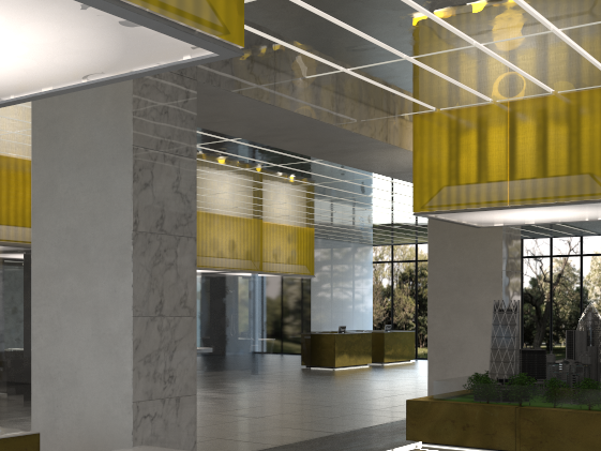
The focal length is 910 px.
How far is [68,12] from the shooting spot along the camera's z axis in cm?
527

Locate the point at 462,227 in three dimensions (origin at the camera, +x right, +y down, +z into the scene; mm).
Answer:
(3520, 107, 23425)

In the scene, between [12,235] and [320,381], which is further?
[320,381]

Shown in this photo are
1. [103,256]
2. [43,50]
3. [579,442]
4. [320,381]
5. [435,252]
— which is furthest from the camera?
[320,381]

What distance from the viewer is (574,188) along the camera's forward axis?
16.6 meters

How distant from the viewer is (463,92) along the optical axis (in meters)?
16.3

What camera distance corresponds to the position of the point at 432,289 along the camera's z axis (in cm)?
2359

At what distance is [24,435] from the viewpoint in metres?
8.90

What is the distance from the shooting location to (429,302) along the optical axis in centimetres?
2360

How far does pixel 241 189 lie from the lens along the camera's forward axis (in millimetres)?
26992

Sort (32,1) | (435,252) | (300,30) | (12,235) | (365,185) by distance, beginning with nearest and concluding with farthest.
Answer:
(32,1), (300,30), (12,235), (435,252), (365,185)

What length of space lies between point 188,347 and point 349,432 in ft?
28.0

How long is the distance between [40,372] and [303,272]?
1128 inches

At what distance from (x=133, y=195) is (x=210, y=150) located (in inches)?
384

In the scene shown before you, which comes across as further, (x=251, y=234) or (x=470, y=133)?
(x=251, y=234)

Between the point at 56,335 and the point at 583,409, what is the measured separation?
950 cm

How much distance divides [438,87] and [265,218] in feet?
65.9

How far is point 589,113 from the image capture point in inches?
653

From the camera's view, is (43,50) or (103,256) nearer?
(43,50)

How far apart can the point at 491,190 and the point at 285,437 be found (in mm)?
5707

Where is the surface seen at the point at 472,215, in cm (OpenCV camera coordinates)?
(291, -12, 1827)

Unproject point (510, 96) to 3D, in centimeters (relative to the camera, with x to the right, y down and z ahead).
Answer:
(318, -201, 1683)

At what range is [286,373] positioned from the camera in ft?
122
